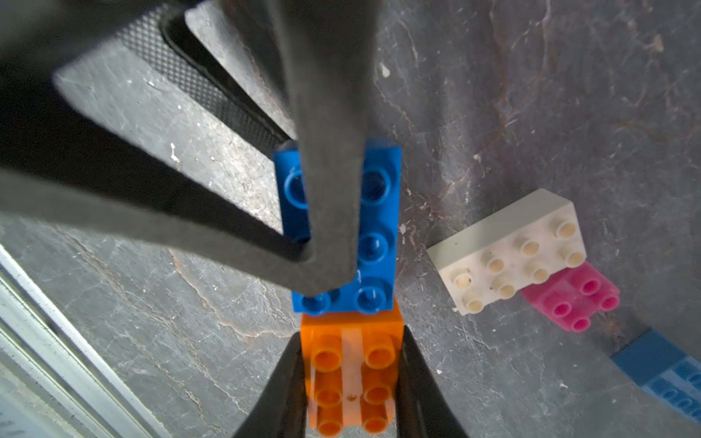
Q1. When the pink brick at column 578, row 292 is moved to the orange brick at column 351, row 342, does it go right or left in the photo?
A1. left

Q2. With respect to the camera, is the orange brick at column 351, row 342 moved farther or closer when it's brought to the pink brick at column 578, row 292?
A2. farther

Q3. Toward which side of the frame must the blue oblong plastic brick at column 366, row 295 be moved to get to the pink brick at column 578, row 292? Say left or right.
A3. right

